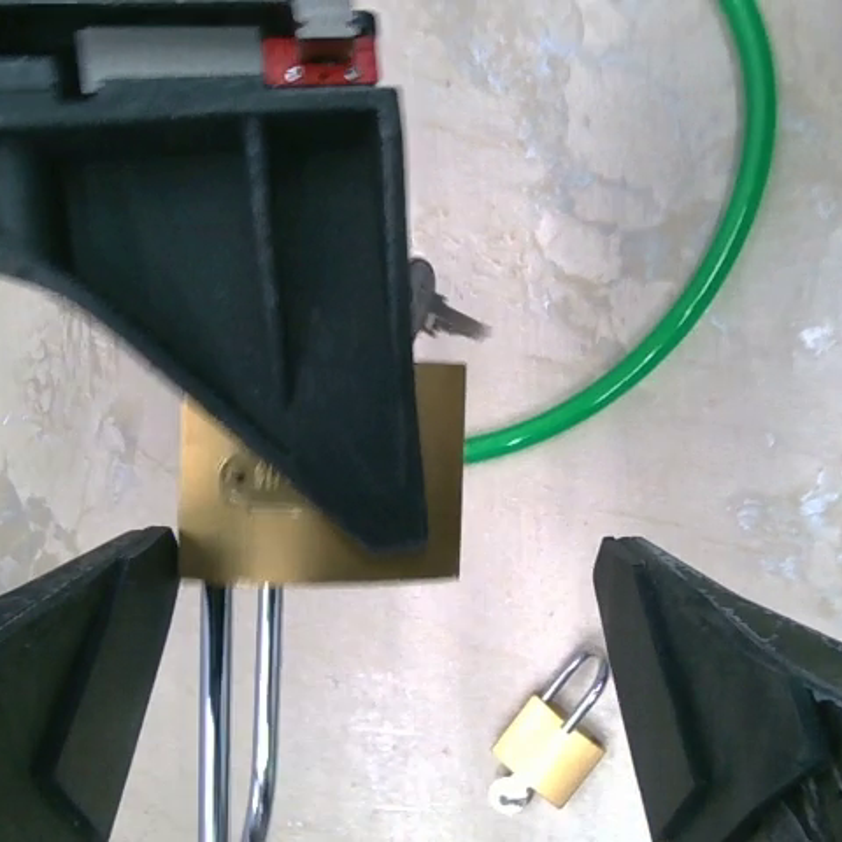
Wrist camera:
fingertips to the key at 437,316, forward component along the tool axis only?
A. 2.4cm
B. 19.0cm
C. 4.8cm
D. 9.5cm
B

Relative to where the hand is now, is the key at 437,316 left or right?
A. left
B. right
B

